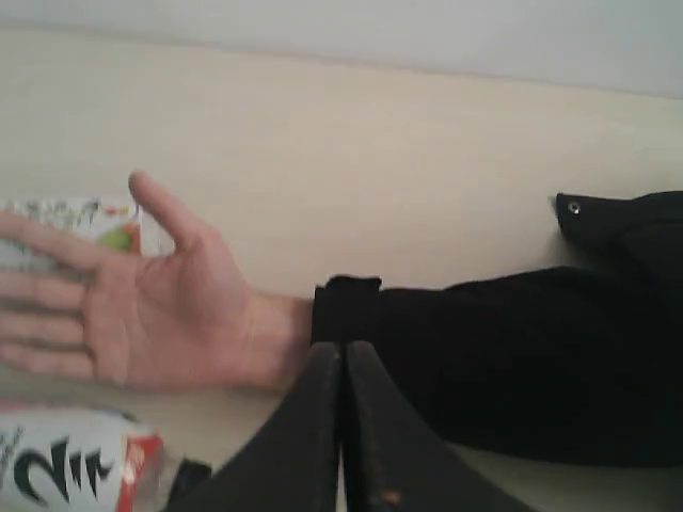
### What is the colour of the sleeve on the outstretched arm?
The sleeve is black.

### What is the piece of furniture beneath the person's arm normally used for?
Supporting objects placed on it

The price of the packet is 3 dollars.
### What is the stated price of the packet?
3 dollars

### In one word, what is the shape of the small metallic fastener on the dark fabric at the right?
Round

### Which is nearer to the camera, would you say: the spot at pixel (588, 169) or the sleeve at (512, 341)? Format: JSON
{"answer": "sleeve at (512, 341)"}

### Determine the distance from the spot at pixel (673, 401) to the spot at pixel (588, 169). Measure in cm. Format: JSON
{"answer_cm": 26.5}

